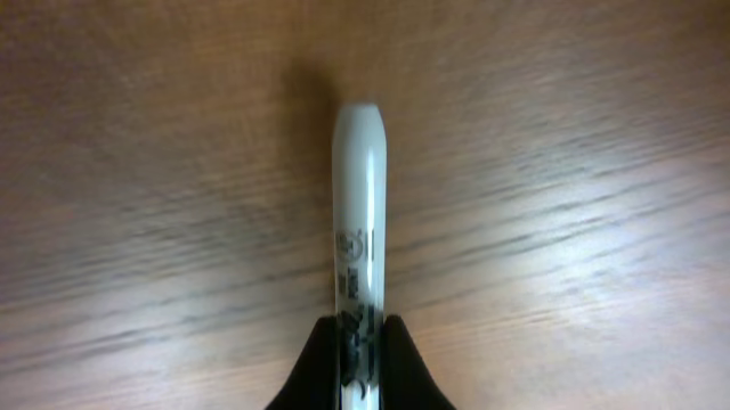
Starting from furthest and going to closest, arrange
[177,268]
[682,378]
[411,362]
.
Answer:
[682,378]
[177,268]
[411,362]

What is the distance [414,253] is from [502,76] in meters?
0.05

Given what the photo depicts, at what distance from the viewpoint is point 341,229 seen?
0.08m

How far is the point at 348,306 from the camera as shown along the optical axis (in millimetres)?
82

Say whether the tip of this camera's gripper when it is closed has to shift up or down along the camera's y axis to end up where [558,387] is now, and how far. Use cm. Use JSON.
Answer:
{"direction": "down", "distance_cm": 3.1}

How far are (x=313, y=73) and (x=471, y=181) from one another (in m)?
0.05

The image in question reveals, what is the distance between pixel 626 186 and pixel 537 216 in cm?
2.5

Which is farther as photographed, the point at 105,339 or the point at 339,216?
the point at 105,339

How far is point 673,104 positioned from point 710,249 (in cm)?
5.2

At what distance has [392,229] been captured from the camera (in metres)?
0.10

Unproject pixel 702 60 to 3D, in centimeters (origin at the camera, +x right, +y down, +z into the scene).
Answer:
(8.0, -3.5, 8.8)

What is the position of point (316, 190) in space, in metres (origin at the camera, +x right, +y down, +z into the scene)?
(-0.012, -0.004, 0.090)

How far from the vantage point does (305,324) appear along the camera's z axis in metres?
0.11

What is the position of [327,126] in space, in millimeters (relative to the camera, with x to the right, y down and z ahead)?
(-9, -18, 84)

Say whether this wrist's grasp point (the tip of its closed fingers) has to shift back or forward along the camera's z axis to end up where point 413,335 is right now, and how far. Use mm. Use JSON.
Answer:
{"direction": "forward", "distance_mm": 18}

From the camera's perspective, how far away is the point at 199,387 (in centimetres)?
11.1

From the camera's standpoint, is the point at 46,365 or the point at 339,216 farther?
the point at 46,365

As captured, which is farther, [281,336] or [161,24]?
[281,336]

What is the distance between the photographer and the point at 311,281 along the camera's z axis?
3.96 inches

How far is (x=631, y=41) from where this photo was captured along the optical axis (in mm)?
84

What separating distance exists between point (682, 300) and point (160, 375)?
0.542 feet

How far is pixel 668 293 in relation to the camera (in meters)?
0.12

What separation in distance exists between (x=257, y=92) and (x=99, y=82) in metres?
0.03

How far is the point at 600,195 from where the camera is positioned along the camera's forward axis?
3.93 inches

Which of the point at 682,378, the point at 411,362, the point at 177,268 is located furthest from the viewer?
the point at 682,378

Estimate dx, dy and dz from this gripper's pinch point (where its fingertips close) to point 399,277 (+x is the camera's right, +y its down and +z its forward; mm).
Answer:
(10, -14, 8)

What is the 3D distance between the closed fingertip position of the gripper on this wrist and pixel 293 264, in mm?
26
